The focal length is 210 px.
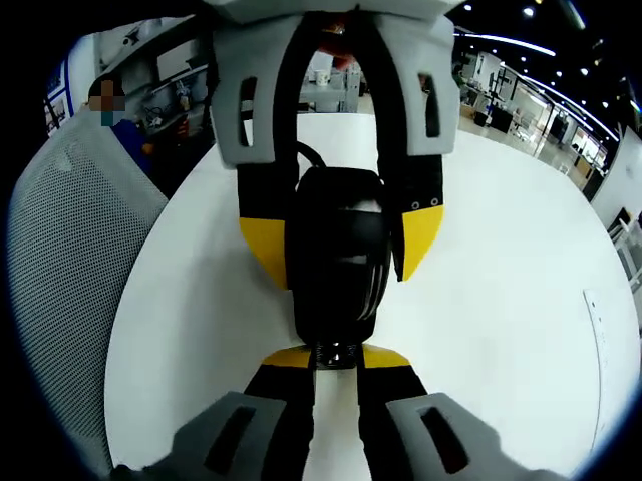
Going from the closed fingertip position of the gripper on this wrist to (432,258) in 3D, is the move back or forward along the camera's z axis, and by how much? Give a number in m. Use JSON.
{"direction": "forward", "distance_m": 0.043}

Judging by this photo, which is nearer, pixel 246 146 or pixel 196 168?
pixel 246 146

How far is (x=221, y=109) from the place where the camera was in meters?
0.061

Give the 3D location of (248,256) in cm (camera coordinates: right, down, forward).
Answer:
(-6.7, 0.8, 17.0)

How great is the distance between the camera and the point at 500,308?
0.136 metres

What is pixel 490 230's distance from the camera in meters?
0.191

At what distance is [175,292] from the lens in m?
0.146

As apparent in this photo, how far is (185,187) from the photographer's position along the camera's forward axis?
24.0 cm

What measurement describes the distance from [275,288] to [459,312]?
0.144m

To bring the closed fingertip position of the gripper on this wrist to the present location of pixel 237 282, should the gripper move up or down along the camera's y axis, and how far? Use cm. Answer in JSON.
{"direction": "up", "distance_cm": 3.3}

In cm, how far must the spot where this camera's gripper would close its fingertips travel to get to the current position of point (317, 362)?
2.4

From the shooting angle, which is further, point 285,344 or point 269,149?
point 285,344

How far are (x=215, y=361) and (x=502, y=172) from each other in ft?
1.615

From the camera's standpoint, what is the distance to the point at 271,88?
58mm

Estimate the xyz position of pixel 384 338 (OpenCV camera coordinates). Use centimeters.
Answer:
(3.7, 6.2, 13.0)

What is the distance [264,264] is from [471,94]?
16.638 feet

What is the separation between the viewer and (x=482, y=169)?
27.9cm

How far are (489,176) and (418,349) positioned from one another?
31.2 cm

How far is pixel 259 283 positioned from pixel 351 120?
0.362m

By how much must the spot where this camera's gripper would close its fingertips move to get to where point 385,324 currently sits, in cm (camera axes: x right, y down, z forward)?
(3.5, -0.8, 1.0)

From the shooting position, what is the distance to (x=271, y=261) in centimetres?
9.8

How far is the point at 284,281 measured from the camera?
104mm

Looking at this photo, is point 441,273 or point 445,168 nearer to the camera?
point 441,273

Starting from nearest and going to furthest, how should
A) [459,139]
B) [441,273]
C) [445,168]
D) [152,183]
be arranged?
[441,273] < [152,183] < [445,168] < [459,139]

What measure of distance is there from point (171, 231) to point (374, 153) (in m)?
0.280

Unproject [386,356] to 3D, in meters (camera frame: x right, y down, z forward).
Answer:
(0.028, 0.052, 0.089)

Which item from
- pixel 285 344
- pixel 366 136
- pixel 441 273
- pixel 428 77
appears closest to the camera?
pixel 428 77
